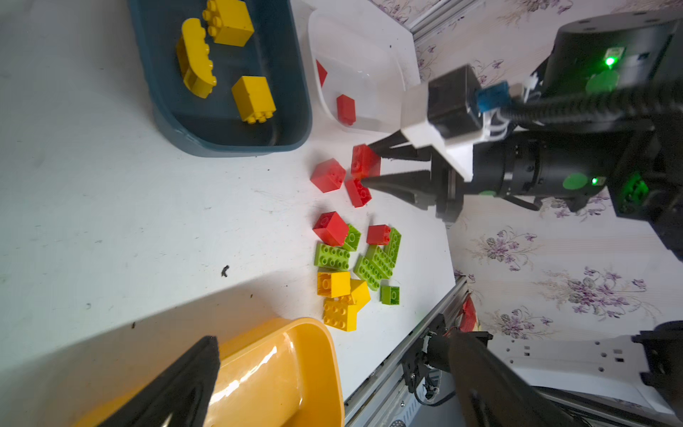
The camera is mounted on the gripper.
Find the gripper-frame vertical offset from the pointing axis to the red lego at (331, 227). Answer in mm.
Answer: In gripper coordinates, the vertical correction needed to align with the red lego at (331, 227) is 89 millimeters down.
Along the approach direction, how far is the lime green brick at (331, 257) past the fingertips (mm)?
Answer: 237 millimeters more.
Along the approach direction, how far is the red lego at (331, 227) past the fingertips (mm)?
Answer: 237 millimeters more.
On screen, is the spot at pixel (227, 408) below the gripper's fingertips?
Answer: Yes.
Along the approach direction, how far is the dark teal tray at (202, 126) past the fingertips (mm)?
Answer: 214 millimeters more.
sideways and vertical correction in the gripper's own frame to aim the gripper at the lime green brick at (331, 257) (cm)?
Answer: The gripper should go 1.0 centimeters to the left and 13.8 centimeters down.
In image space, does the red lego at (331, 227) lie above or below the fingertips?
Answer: In the picture, the red lego at (331, 227) is above the fingertips.
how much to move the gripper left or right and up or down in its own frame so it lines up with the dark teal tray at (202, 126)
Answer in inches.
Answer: The sideways and vertical offset from the gripper's axis to the dark teal tray at (202, 126) is 5.9 inches to the left and 1.8 inches up.
